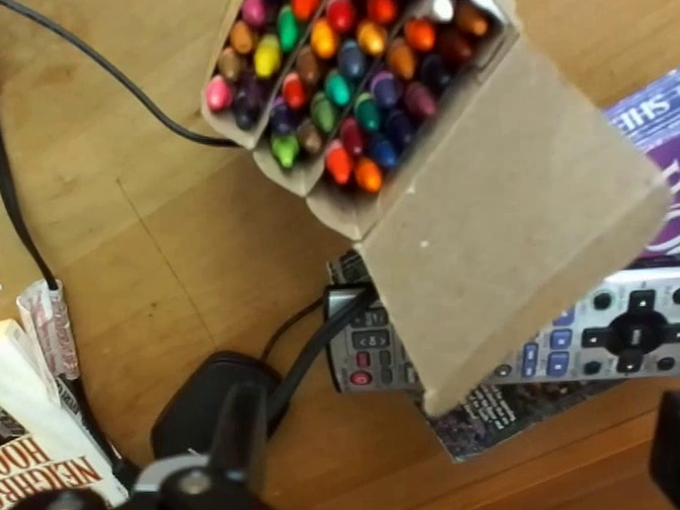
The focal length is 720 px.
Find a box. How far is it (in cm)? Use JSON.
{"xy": [523, 198], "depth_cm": 16.8}
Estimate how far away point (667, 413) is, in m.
0.154
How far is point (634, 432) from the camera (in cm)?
45.1
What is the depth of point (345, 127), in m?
0.210
